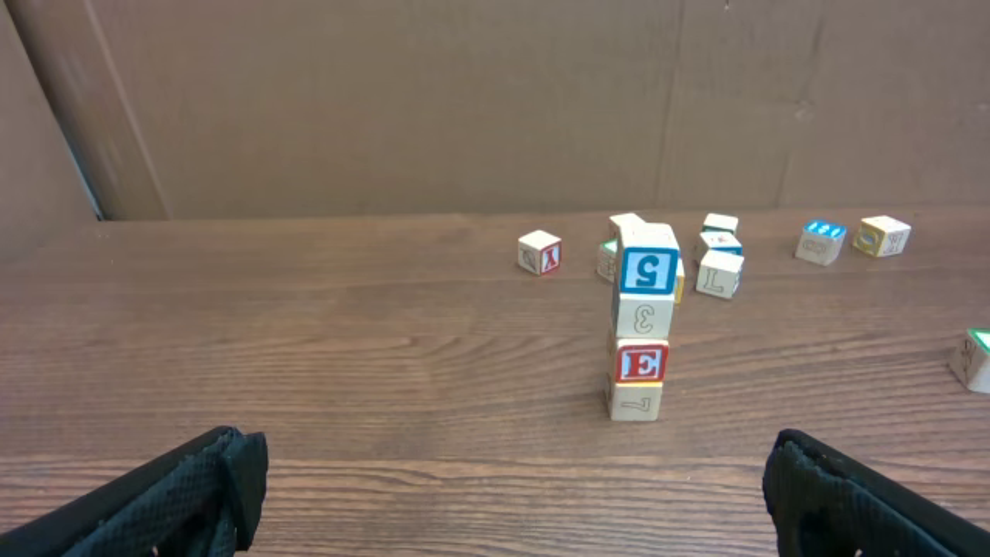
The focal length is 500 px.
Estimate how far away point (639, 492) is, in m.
0.275
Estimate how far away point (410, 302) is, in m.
0.451
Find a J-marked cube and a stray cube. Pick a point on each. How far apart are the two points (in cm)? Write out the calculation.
J-marked cube: pixel (537, 245), depth ≈ 47.2 cm
Stray cube: pixel (823, 234), depth ≈ 47.0 cm
Gap across the image ≈ 27.0 cm
Depth gap = 47.2 - 47.0 = 0.2 cm
Straight-line distance = √(gap across the image² + depth gap²) = √(27.0² + 0.2²) = 27.0 cm
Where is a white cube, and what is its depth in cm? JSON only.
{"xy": [720, 223], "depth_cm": 49.7}
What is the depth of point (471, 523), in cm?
26.3
